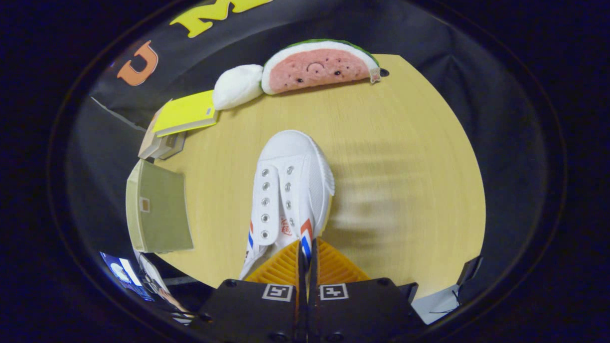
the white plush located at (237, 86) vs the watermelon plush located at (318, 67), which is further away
The white plush
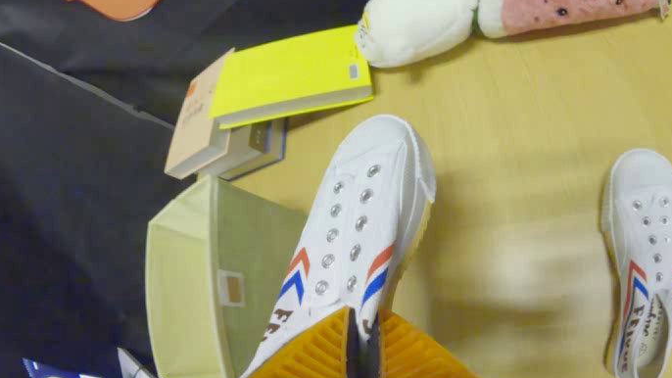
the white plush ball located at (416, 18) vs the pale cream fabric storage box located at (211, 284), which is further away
The white plush ball
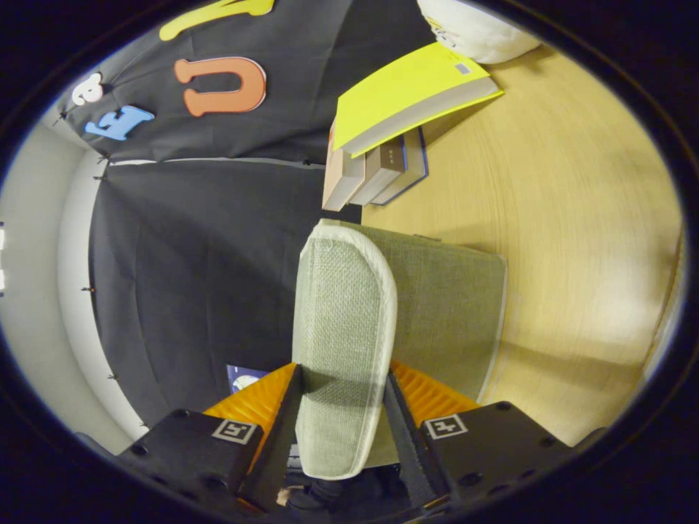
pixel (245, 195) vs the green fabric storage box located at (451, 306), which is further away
Pixel (245, 195)
